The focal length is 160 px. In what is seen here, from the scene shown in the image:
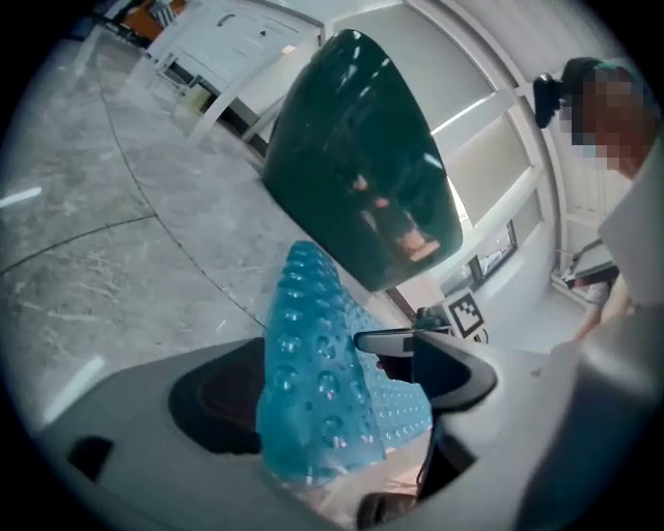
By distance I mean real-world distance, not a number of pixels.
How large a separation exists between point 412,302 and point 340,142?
1422mm

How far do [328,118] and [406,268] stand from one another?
662 millimetres

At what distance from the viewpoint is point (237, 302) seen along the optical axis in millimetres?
164

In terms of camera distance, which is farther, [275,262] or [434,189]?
[434,189]

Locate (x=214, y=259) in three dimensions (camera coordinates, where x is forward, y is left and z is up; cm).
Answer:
(17.2, 15.6, 0.4)

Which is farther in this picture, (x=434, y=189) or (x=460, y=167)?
(x=460, y=167)

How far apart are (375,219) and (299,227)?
0.273m

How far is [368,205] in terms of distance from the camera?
1.672 ft

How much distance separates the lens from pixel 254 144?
0.860 meters

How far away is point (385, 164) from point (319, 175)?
0.213m

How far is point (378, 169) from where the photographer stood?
0.441 metres

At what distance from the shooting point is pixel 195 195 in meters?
0.200

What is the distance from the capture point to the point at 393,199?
1.632 feet

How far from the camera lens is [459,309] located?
0.185 metres

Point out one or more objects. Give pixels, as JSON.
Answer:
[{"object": "bath mat", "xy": [311, 342]}]

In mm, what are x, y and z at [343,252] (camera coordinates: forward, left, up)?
(618, -33, 41)

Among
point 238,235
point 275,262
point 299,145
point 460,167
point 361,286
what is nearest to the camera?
point 238,235

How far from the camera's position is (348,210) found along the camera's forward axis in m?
0.518
